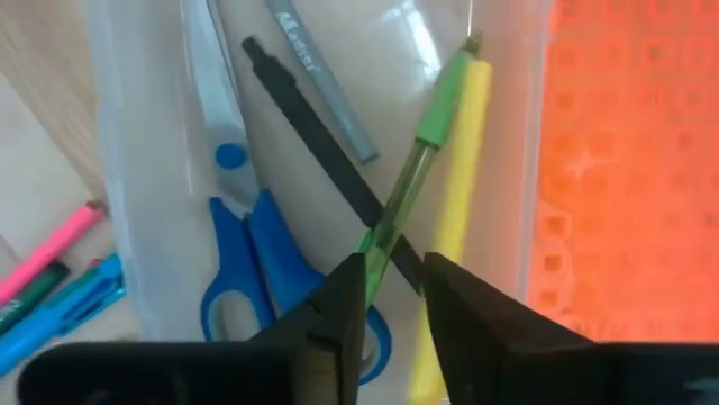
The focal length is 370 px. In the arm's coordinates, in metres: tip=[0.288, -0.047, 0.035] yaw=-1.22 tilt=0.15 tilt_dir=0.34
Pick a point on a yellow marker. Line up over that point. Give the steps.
Yellow marker: at (455, 203)
Going straight down, the gripper lands at: (389, 240)
Error right in the picture ≈ 0.023 m
Error up in the picture ≈ 0.015 m
Picture right, in the arm's axes = (cos(yaw), sin(yaw)) = (cos(-1.22), sin(-1.22)) = (0.344, -0.939)
Picture up, in the arm's axes = (-sin(yaw), cos(yaw)) = (0.939, 0.344)
Move = error right × picture right + error up × picture up = 0.023 × (0.344, -0.939) + 0.015 × (0.939, 0.344) = (0.022, -0.016) m
Target = tip + move = (0.288, -0.047) + (0.022, -0.016) = (0.310, -0.063) m
Distance to move = √(0.022² + (-0.016)²) = 0.027 m
Lined up to begin with (within 0.02 m)? 0.027 ≥ 0.02, so no
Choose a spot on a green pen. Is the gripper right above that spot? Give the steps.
Green pen: at (421, 169)
Going straight down, the gripper lands at: (389, 240)
Error right in the picture ≈ 0.012 m
Error up in the picture ≈ 0.026 m
Picture right, in the arm's axes = (cos(yaw), sin(yaw)) = (cos(-1.22), sin(-1.22)) = (0.344, -0.939)
Picture up, in the arm's axes = (-sin(yaw), cos(yaw)) = (0.939, 0.344)
Move = error right × picture right + error up × picture up = 0.012 × (0.344, -0.939) + 0.026 × (0.939, 0.344) = (0.029, -0.002) m
Target = tip + move = (0.288, -0.047) + (0.029, -0.002) = (0.317, -0.049) m
Distance to move = √(0.029² + (-0.002)²) = 0.029 m
Lined up (within 0.02 m)? 0.029 ≥ 0.02, so no
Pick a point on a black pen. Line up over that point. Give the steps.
Black pen: at (320, 152)
Going straight down, the gripper lands at: (389, 240)
Error right in the picture ≈ -0.026 m
Error up in the picture ≈ 0.031 m
Picture right, in the arm's axes = (cos(yaw), sin(yaw)) = (cos(-1.22), sin(-1.22)) = (0.344, -0.939)
Picture up, in the arm's axes = (-sin(yaw), cos(yaw)) = (0.939, 0.344)
Move = error right × picture right + error up × picture up = -0.026 × (0.344, -0.939) + 0.031 × (0.939, 0.344) = (0.020, 0.035) m
Target = tip + move = (0.288, -0.047) + (0.020, 0.035) = (0.308, -0.012) m
Distance to move = √(0.020² + 0.035²) = 0.040 m
Lined up to begin with (within 0.02 m)? 0.040 ≥ 0.02, so no
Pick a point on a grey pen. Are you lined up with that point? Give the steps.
Grey pen: at (327, 90)
Going straight down, the gripper lands at: (389, 240)
Error right in the picture ≈ -0.023 m
Error up in the picture ≈ 0.054 m
Picture right, in the arm's axes = (cos(yaw), sin(yaw)) = (cos(-1.22), sin(-1.22)) = (0.344, -0.939)
Picture up, in the arm's axes = (-sin(yaw), cos(yaw)) = (0.939, 0.344)
Move = error right × picture right + error up × picture up = -0.023 × (0.344, -0.939) + 0.054 × (0.939, 0.344) = (0.043, 0.040) m
Target = tip + move = (0.288, -0.047) + (0.043, 0.040) = (0.331, -0.007) m
Distance to move = √(0.043² + 0.040²) = 0.059 m
Lined up (within 0.02 m)? 0.059 ≥ 0.02, so no
